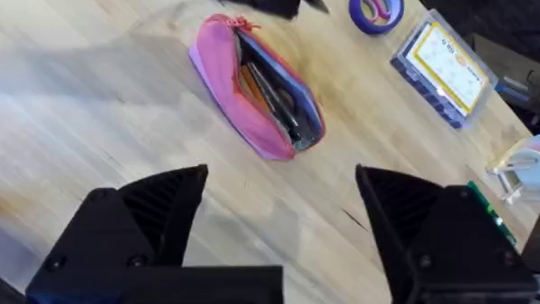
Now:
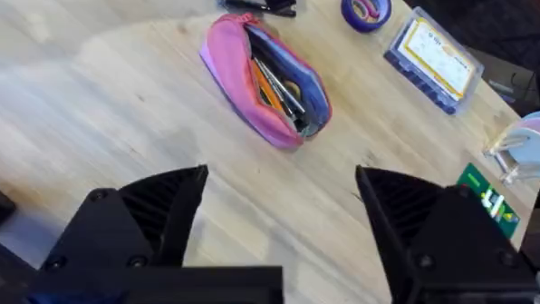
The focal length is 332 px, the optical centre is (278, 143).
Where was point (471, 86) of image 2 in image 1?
[482, 99]
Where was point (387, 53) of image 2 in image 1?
[394, 60]
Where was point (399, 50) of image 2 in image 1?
[407, 58]
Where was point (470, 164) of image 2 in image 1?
[471, 182]
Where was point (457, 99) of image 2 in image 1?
[464, 114]
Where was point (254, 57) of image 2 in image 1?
[245, 62]
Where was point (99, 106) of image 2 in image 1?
[76, 109]
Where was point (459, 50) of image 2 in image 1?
[473, 60]
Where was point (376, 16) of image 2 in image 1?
[386, 18]
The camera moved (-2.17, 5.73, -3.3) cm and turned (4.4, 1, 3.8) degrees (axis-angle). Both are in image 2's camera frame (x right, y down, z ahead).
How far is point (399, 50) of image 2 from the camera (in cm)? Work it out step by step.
Match in image 1: (407, 58)
Lens distortion: small
Without the rotation = (407, 58) rotated by (-4.4, -1, -3.8) degrees = (393, 77)
Disparity in y = 77 - 50 = 27 px
Pixels from centre = 77 - 143 = -66 px
Depth = (focal length · move down - pixels from centre · move ahead) / disparity = (332 · 5.73 - (-66) · (-3.3)) / 27 = (1902.36 - 217.8) / 27 = 1684.56 / 27 = 62.4 cm
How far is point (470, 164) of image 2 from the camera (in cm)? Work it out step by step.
Match in image 1: (471, 182)
Lens distortion: small
Without the rotation = (471, 182) rotated by (-4.4, -1, -3.8) degrees = (468, 195)
Disparity in y = 195 - 164 = 31 px
Pixels from centre = 195 - 143 = 52 px
Depth = (focal length · move down - pixels from centre · move ahead) / disparity = (332 · 5.73 - 52 · (-3.3)) / 31 = (1902.36 - (-171.6)) / 31 = 2073.96 / 31 = 66.9 cm
